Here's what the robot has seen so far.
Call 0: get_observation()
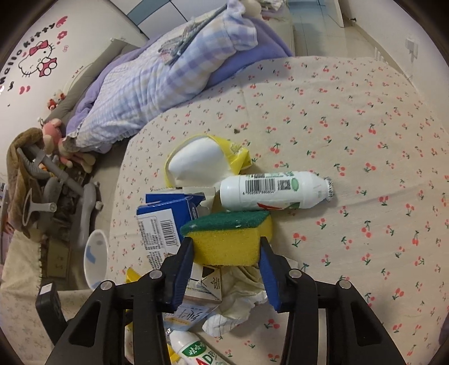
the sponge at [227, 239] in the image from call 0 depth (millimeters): 118
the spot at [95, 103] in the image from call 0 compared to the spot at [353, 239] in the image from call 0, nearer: spot at [353, 239] in the image from call 0
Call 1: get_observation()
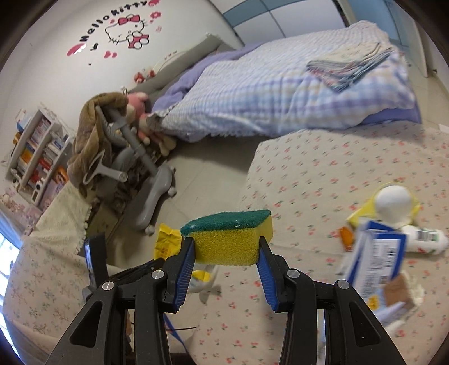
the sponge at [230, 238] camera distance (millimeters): 114
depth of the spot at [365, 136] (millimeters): 289
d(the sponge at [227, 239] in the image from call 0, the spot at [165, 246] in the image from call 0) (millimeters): 72
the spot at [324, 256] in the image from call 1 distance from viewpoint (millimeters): 234
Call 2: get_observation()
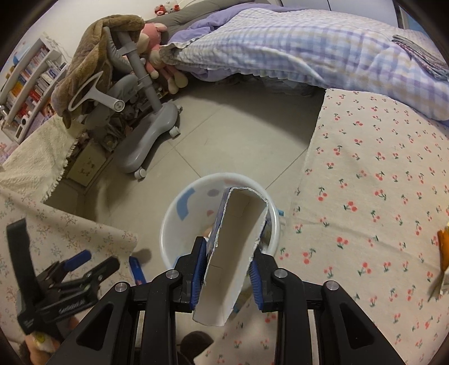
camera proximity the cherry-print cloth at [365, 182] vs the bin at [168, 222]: cherry-print cloth
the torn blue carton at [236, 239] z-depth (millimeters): 96
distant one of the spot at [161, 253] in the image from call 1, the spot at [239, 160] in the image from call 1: spot at [239, 160] in the image from call 1
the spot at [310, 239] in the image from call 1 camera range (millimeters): 264
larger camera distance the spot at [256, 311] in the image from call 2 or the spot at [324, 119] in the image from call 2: spot at [324, 119] in the image from call 2
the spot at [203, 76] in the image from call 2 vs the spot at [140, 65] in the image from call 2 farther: spot at [203, 76] in the image from call 2
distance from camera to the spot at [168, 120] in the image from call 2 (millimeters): 939
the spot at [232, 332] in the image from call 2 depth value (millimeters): 164
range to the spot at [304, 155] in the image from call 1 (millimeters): 368
